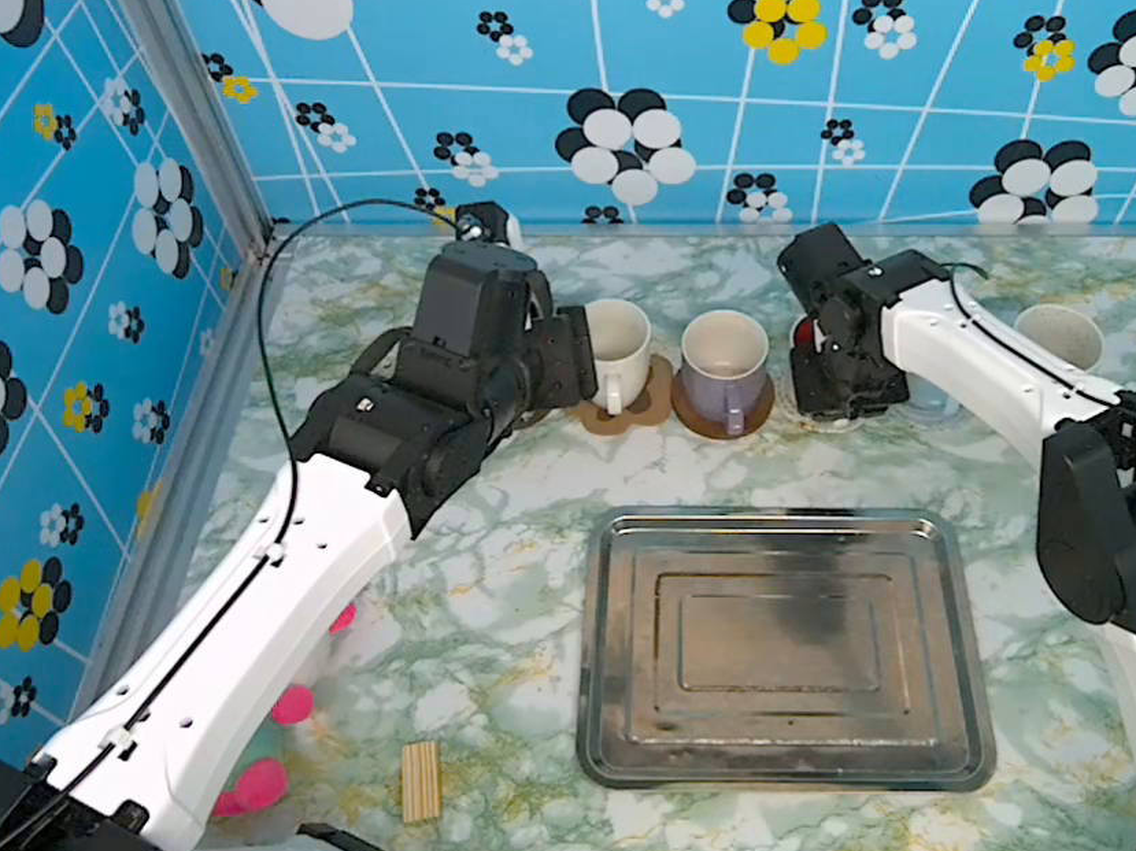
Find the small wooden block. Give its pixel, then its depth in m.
(420, 762), 0.826 m
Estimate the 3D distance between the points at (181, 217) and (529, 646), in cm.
61.8
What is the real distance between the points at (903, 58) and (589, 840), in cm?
81.7
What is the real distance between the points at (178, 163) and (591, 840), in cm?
81.3
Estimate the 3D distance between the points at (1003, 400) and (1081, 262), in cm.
62.1
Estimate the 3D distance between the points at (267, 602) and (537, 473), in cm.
55.8
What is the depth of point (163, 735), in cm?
42.0
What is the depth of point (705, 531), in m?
0.98
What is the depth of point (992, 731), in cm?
85.2
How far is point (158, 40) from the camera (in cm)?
102.0
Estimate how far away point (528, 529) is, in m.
0.98
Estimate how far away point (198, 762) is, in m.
0.42
